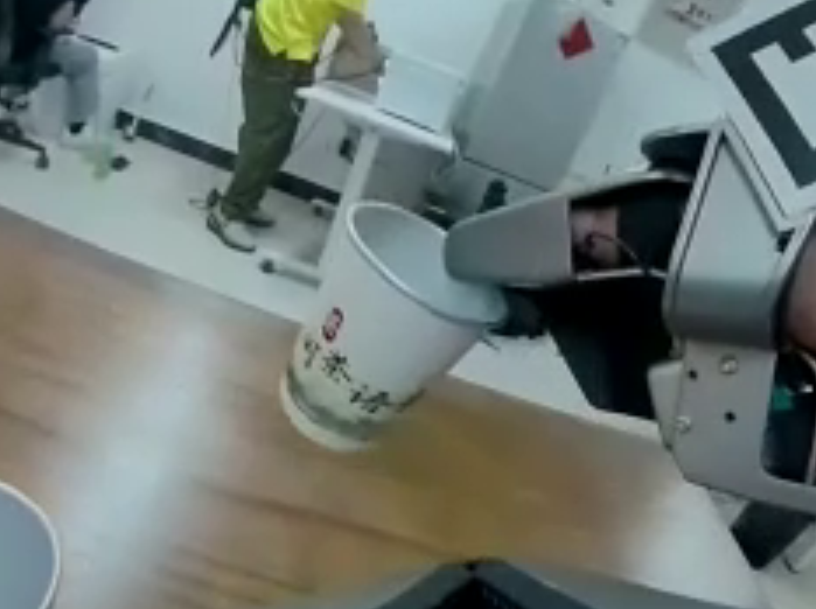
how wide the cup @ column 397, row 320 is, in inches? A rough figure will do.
The span of the cup @ column 397, row 320 from edge to edge is 2 in.

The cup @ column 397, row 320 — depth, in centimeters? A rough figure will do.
The camera sees the cup @ column 397, row 320 at a depth of 18 cm.

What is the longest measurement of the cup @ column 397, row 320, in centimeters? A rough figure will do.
Along its longest axis, the cup @ column 397, row 320 measures 10 cm.

